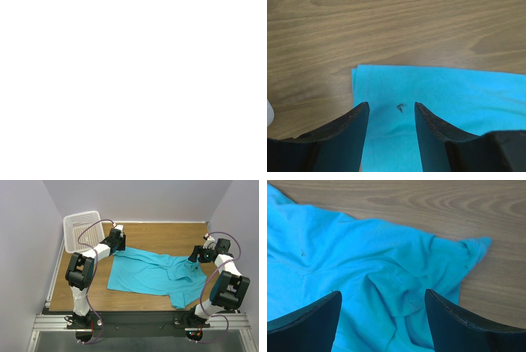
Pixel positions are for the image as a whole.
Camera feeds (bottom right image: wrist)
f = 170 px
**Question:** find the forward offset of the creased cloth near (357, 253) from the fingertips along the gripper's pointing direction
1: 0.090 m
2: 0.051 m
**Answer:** 1: 0.090 m

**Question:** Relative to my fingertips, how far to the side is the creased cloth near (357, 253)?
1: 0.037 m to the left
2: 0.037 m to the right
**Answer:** 1: 0.037 m to the left

